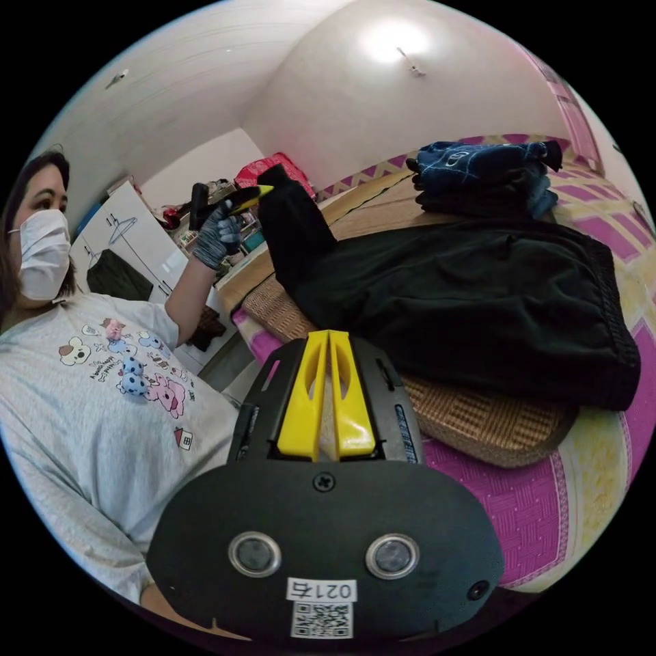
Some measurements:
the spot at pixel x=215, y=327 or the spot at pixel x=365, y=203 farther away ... spot at pixel x=215, y=327
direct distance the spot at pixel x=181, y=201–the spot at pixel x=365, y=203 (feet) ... 9.5
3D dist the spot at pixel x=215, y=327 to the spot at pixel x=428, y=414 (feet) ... 8.7
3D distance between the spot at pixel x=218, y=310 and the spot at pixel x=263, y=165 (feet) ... 7.4
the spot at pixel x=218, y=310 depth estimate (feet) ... 7.5
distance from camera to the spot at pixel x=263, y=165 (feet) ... 7.0
